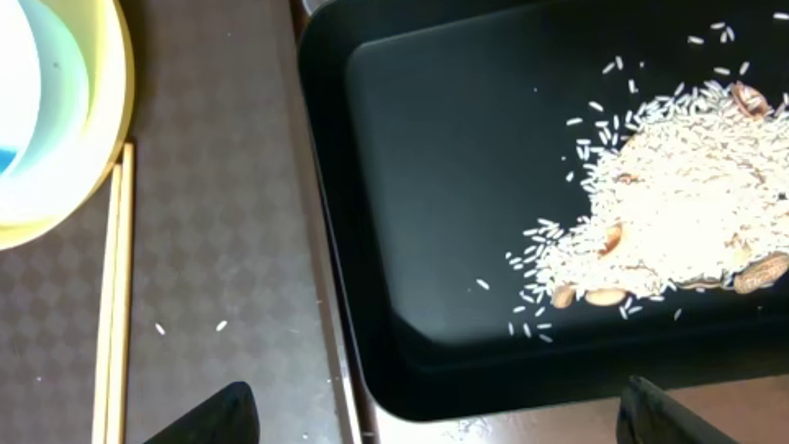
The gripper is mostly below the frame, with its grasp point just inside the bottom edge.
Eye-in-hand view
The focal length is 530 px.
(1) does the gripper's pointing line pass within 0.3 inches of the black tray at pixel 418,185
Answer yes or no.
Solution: No.
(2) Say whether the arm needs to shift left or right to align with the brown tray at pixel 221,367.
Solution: Left.
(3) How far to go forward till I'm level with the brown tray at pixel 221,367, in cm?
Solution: Around 15.7 centimeters.
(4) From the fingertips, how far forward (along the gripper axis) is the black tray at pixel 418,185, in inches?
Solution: Around 6.9 inches.
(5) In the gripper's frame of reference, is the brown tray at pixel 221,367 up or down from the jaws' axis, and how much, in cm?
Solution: 11.4 centimeters down.
